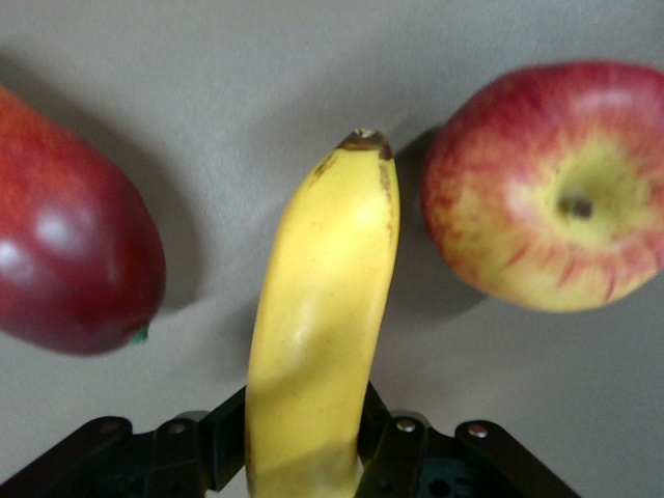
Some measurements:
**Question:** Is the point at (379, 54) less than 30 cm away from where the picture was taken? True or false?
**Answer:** true

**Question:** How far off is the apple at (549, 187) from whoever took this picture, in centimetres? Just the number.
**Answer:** 10.0

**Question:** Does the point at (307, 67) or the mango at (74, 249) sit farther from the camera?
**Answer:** point at (307, 67)

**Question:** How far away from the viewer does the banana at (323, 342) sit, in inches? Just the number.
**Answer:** 4.2

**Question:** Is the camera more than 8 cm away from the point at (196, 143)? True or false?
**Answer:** true

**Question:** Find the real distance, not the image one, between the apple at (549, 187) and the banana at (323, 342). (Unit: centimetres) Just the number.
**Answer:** 7.0

